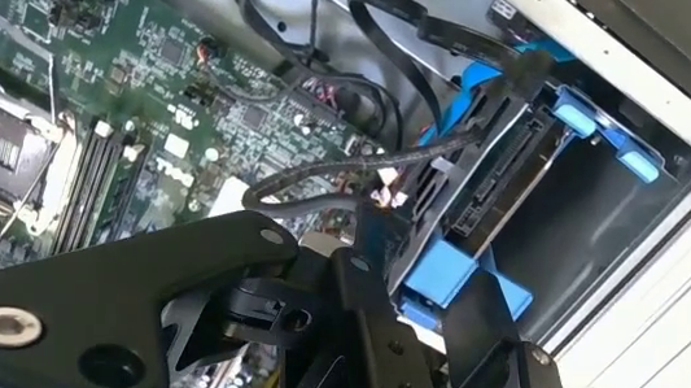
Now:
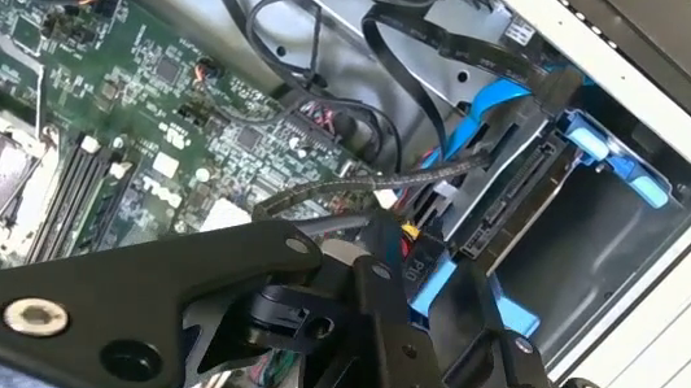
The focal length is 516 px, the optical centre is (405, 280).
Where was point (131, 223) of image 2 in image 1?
[148, 203]
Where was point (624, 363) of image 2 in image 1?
[637, 331]
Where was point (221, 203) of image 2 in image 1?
[231, 181]
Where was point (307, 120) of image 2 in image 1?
[310, 96]
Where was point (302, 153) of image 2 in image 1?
[306, 130]
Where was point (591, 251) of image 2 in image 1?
[590, 224]
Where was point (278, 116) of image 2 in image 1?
[281, 93]
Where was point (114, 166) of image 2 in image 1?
[127, 149]
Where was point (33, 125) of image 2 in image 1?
[49, 111]
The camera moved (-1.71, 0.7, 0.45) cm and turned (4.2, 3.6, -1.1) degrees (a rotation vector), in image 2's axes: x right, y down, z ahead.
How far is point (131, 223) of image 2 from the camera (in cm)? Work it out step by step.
Same point in image 1: (148, 203)
Lens distortion: small
Without the rotation = (148, 203) rotated by (-4.2, -3.6, 1.1) degrees = (110, 234)
Parallax in x = 110 - 131 = -21 px
Pixels from centre = 110 - 405 = -295 px
Depth = (focal length * move right - pixels from centre * move ahead) / parallax = (516 * (-1.71) - (-295) * 0.45) / (-21) = (-882.36 - (-132.75)) / (-21) = -749.61 / (-21) = 35.7 cm
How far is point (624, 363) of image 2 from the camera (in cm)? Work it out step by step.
Same point in image 1: (637, 331)
Lens distortion: small
Without the rotation = (637, 331) rotated by (-4.2, -3.6, 1.1) degrees = (600, 372)
Parallax in x = 600 - 624 = -24 px
Pixels from centre = 600 - 405 = 195 px
Depth = (focal length * move right - pixels from centre * move ahead) / parallax = (516 * (-1.71) - 195 * 0.45) / (-24) = (-882.36 - 87.75) / (-24) = -970.11 / (-24) = 40.4 cm
